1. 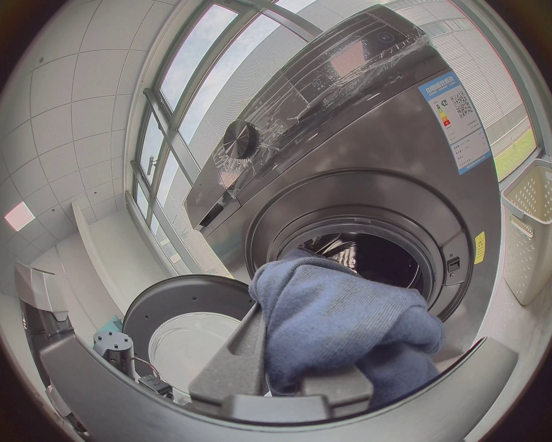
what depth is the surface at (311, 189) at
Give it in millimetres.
Close to 201mm.
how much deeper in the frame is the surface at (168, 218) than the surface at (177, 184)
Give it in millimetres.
The surface at (168, 218) sits 588mm further back.
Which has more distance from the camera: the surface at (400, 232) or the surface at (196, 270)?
I'd go with the surface at (196, 270).
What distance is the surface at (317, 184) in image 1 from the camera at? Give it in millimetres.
Around 193mm.
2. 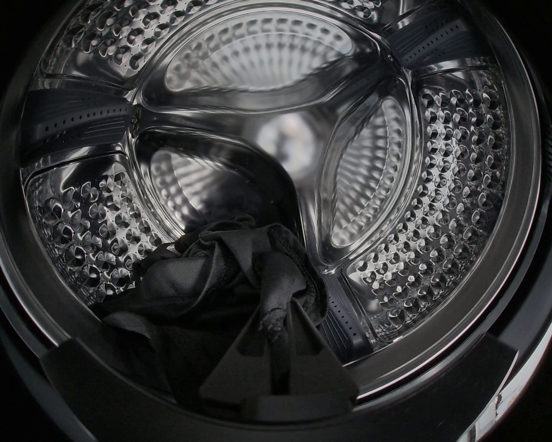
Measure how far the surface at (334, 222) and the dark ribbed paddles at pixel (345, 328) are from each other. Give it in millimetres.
163mm or so.
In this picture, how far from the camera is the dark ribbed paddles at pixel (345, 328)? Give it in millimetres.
Depth: 146mm.
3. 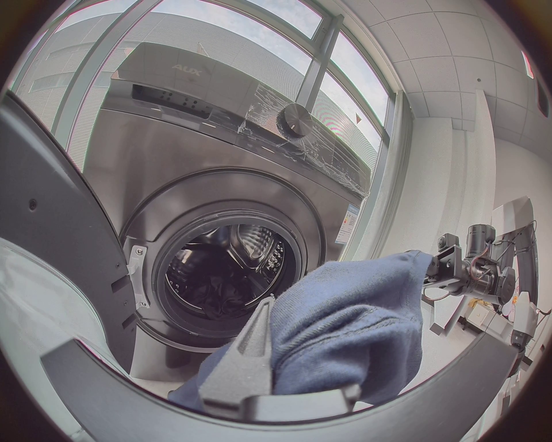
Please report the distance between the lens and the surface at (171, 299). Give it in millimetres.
262mm or so.
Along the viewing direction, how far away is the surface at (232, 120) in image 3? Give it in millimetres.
Looks like 179mm.
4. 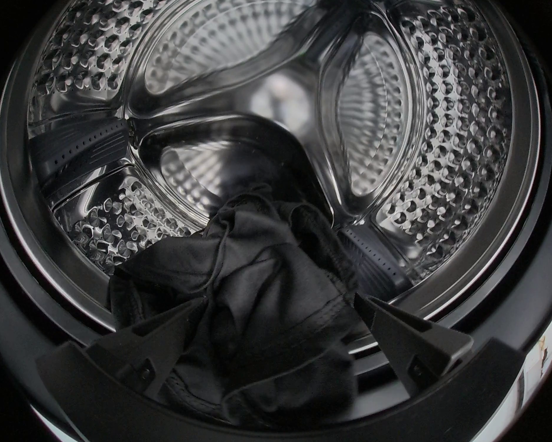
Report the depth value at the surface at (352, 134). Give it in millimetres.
192mm from the camera.
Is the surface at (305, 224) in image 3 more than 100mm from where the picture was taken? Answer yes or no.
Yes.
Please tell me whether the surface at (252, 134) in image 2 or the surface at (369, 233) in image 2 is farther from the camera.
The surface at (369, 233) in image 2 sits farther back.
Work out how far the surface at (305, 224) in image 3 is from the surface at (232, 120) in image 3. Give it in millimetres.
Roughly 235mm.
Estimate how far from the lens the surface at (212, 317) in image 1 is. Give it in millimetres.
Close to 284mm.
